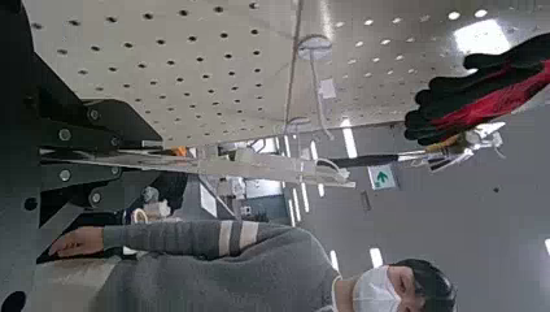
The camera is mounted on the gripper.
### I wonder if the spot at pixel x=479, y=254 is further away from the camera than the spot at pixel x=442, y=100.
Yes

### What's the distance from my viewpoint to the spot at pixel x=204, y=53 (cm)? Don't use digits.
Twenty-eight centimetres

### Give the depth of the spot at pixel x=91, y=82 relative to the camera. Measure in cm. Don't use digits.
Twenty-nine centimetres

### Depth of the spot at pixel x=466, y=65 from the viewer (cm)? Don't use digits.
Twenty-four centimetres

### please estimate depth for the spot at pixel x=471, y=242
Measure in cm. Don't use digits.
Two hundred two centimetres

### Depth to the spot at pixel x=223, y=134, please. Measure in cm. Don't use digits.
Forty-six centimetres

